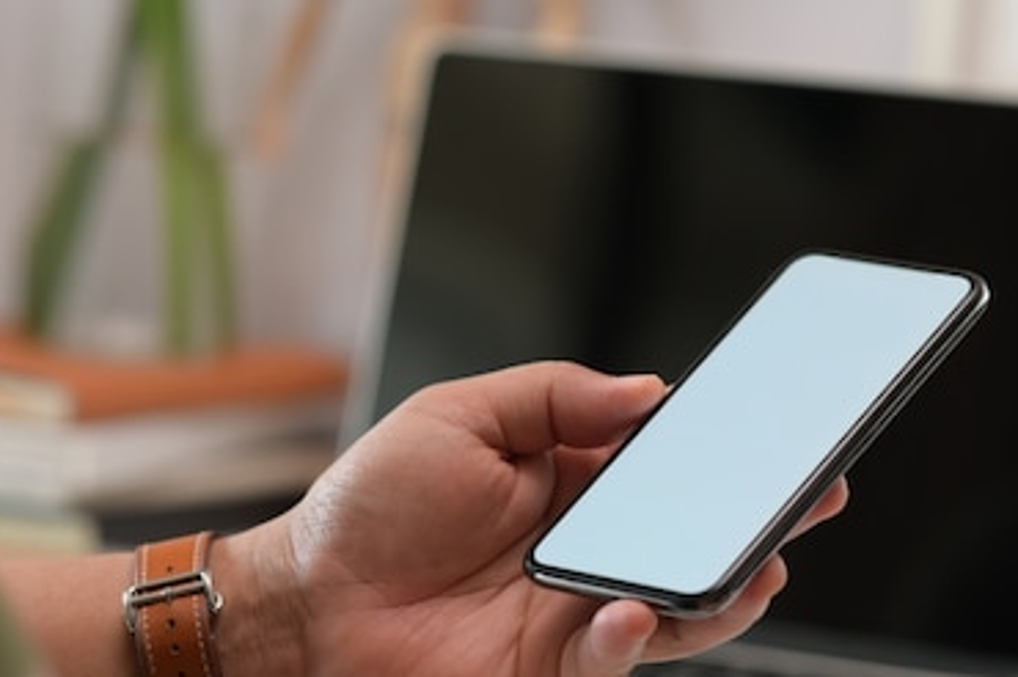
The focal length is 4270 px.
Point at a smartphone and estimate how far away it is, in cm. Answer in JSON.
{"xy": [757, 430], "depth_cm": 128.3}
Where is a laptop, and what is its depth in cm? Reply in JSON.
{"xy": [697, 238], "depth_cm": 162.8}
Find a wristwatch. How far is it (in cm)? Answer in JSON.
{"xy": [182, 659], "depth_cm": 131.2}
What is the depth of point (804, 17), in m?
1.820
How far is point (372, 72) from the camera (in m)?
1.917
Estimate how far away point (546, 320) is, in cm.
164.3
